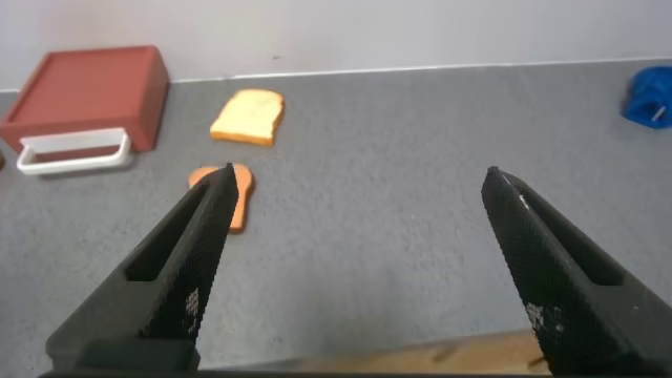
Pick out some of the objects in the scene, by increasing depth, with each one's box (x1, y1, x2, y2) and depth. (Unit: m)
toy bread slice: [188, 163, 254, 234], 0.512 m
red box with handle: [0, 46, 168, 174], 0.522 m
toy bread slice: [210, 89, 284, 146], 0.603 m
blue plastic object: [624, 66, 672, 129], 0.620 m

